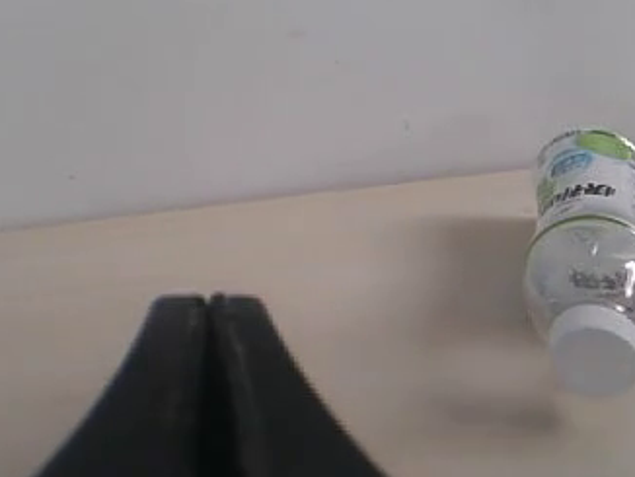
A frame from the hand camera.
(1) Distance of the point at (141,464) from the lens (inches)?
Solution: About 3.2 inches from the camera.
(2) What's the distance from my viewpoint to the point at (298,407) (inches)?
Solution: Roughly 3.6 inches from the viewpoint.
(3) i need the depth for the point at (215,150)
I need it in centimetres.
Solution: Approximately 70.8 centimetres.
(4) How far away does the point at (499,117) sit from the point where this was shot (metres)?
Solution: 0.739 metres or so.
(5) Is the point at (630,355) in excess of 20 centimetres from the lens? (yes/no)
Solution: yes
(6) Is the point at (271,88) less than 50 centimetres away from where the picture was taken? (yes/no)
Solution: no
